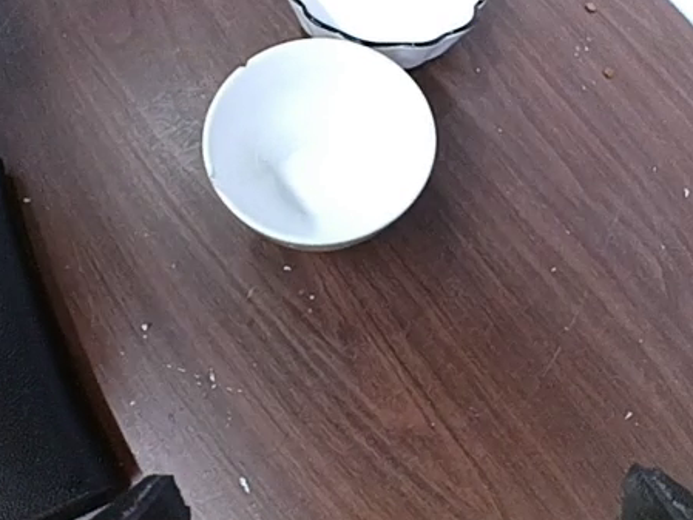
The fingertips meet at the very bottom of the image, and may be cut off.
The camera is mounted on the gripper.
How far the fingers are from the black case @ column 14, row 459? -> approx 231 millimetres
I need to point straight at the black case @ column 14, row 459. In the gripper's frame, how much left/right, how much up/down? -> left by 195 millimetres, down by 99 millimetres
